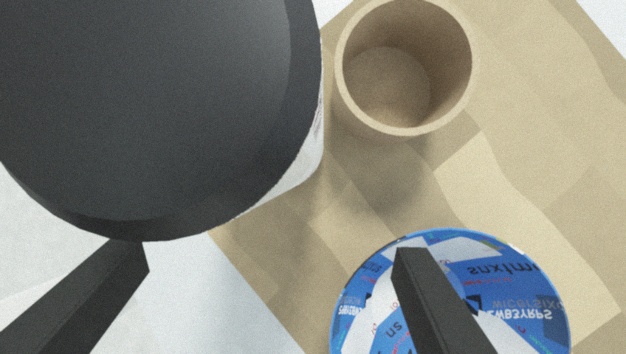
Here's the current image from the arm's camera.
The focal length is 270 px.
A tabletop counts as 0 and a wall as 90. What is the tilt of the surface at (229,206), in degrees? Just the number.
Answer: 45
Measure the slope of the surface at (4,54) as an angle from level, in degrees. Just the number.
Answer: 0
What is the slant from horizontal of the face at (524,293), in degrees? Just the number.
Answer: 58
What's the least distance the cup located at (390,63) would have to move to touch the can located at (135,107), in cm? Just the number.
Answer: 1.2
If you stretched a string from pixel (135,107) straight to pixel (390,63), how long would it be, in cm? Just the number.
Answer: 15.6
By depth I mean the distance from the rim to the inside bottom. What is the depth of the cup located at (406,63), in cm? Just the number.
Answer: 4.5
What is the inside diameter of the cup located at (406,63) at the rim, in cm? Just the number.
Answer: 5.6
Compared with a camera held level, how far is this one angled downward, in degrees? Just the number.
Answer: 87
